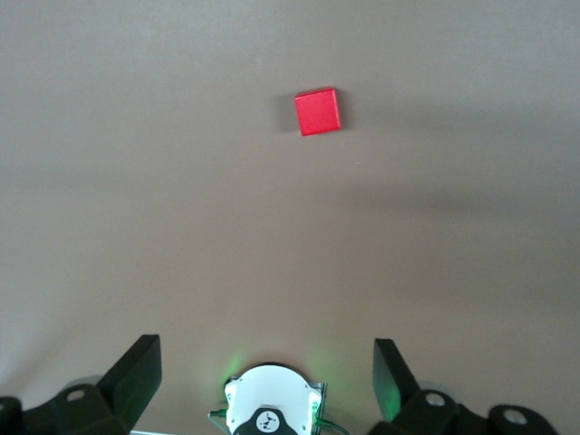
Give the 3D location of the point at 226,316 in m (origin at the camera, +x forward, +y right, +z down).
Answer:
(0.647, -0.115, 0.178)

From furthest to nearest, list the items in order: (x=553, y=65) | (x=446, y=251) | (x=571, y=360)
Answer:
(x=571, y=360), (x=446, y=251), (x=553, y=65)

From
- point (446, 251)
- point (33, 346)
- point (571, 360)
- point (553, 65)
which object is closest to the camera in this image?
point (553, 65)

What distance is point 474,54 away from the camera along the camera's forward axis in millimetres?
452

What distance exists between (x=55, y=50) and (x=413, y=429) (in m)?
0.593

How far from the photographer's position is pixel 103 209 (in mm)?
576

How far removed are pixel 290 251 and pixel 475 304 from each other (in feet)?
1.060

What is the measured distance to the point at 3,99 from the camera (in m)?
0.515

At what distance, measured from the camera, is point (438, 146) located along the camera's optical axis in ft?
1.642

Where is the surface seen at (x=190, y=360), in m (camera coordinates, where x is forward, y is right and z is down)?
(0.698, -0.194, 0.281)

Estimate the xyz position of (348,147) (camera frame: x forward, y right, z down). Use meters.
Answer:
(0.510, 0.082, -0.098)

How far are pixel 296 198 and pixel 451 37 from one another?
29.0 cm

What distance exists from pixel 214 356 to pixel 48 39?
57.2cm

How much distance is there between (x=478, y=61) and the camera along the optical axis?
455mm

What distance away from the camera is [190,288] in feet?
2.057

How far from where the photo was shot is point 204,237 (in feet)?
1.916

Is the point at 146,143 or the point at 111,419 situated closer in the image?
the point at 111,419

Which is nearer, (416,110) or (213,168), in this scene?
(416,110)

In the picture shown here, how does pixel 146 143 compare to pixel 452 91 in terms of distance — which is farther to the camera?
pixel 146 143

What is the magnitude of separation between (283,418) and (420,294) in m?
0.313

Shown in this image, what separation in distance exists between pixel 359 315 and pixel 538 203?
0.325 m

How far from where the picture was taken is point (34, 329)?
0.694 m

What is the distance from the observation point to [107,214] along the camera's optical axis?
0.580 metres
